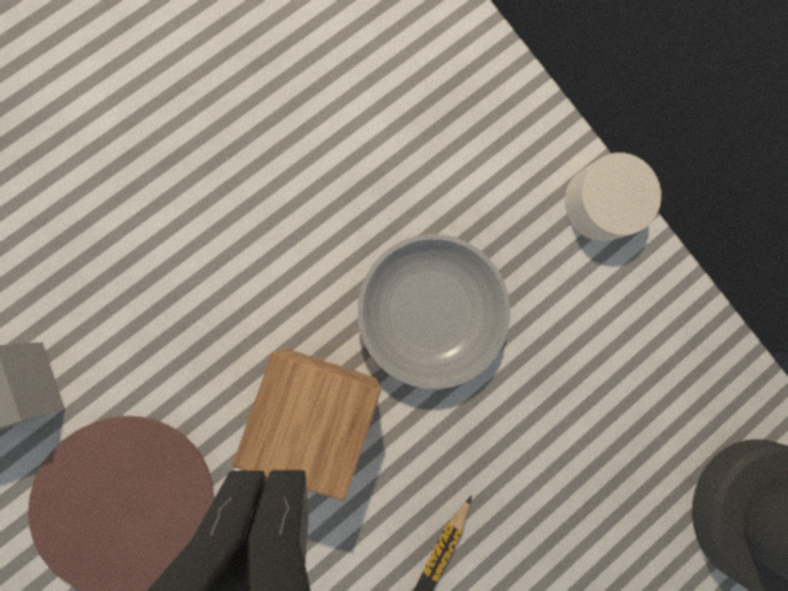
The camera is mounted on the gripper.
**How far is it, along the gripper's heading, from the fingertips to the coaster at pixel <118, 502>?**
117 millimetres.

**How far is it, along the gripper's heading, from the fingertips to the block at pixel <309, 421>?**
94 millimetres.

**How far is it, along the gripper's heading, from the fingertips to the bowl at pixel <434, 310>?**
166 millimetres.

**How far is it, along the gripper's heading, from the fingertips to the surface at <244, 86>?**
211 millimetres.

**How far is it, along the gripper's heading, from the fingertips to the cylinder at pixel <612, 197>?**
178 millimetres.

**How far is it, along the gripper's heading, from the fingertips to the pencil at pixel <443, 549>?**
111 millimetres.

